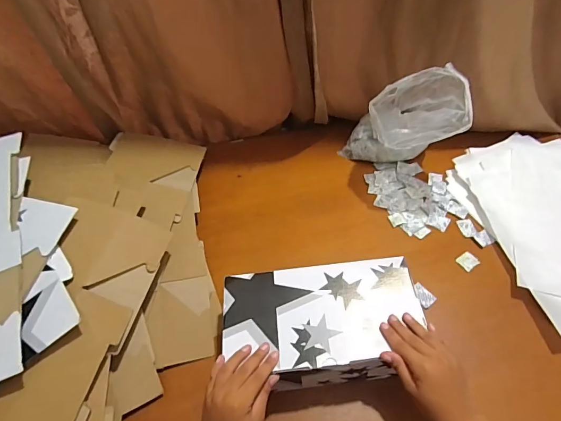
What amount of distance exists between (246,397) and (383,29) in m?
0.659

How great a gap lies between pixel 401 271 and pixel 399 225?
18.5 centimetres

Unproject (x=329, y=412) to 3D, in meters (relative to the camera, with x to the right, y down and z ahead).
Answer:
(0.072, 0.289, 0.537)

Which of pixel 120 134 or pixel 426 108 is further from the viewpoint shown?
pixel 120 134

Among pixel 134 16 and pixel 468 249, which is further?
pixel 468 249

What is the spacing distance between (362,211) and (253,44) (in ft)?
1.249

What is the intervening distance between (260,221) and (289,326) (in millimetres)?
277

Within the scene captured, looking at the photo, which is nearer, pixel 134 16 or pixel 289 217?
pixel 134 16

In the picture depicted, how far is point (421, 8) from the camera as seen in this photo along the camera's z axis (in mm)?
629

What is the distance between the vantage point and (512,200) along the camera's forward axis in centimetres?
68.5

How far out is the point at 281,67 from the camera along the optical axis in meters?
0.712

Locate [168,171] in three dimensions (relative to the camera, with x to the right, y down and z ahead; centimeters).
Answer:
(-22.0, -7.9, 75.8)

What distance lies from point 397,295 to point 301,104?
18.09 inches

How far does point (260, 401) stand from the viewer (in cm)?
46.9

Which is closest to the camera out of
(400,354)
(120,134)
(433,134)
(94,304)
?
(400,354)

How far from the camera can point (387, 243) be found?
699 mm

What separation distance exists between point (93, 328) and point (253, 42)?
0.532 meters

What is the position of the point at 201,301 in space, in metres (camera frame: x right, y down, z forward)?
(-0.131, 0.153, 0.645)

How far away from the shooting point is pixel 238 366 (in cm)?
48.3

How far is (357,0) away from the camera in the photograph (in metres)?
0.616

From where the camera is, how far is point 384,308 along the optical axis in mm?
522

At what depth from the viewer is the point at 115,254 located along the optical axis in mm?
592

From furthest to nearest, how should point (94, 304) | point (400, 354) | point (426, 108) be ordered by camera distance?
point (426, 108) → point (94, 304) → point (400, 354)
